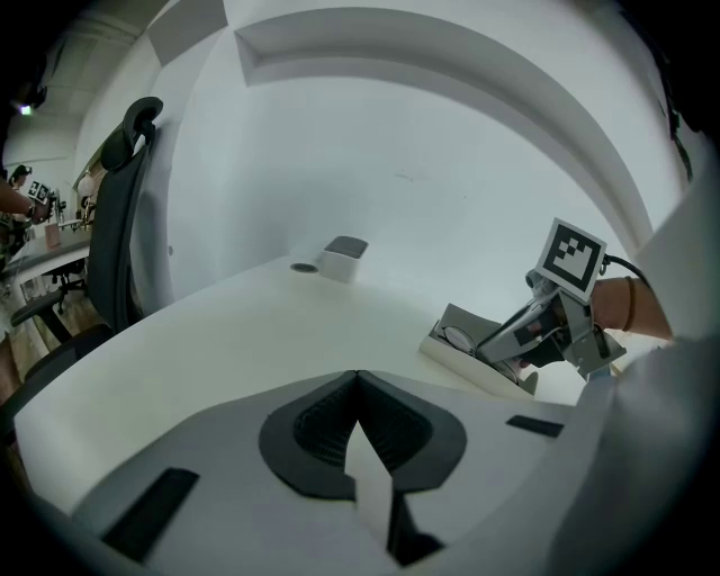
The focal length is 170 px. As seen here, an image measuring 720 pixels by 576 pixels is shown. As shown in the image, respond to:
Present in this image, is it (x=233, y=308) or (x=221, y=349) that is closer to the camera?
(x=221, y=349)

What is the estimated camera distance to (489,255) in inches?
16.07

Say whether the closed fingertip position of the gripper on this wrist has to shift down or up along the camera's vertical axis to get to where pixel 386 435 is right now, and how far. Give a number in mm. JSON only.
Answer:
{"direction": "down", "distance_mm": 25}

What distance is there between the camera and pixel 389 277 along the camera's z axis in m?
0.473

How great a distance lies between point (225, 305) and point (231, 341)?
7.1 cm

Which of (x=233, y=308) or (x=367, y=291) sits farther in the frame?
(x=367, y=291)

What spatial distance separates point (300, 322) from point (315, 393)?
0.461 feet

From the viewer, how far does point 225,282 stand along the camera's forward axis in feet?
0.781

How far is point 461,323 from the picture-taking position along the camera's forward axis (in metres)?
0.228

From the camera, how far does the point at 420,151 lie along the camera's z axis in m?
0.335

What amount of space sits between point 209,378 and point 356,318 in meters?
0.190

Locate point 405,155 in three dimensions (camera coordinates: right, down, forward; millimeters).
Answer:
(116, -328, 345)

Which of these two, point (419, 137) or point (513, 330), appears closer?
point (513, 330)

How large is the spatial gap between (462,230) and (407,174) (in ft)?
0.664

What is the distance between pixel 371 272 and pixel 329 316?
10.28 inches

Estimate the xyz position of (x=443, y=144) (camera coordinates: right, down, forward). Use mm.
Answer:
(212, -360, 317)

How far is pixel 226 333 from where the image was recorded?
0.496 ft

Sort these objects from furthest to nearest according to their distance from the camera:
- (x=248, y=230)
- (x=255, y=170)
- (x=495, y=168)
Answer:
(x=248, y=230) > (x=255, y=170) > (x=495, y=168)

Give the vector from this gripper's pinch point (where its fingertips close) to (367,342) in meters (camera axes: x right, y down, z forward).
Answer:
(0.004, 0.013, 0.097)

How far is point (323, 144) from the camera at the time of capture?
354 millimetres

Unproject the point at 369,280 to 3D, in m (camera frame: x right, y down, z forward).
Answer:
(0.028, -0.022, 0.413)

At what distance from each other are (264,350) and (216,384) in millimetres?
56

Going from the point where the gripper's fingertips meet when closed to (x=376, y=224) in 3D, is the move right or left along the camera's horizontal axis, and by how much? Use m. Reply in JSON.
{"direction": "right", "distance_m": 0.040}

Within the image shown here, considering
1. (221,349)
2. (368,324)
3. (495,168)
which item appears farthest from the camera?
(495,168)

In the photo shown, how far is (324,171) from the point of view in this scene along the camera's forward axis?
383 millimetres

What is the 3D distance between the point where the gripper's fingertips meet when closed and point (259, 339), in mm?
124

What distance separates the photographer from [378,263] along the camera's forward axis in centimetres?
46.4
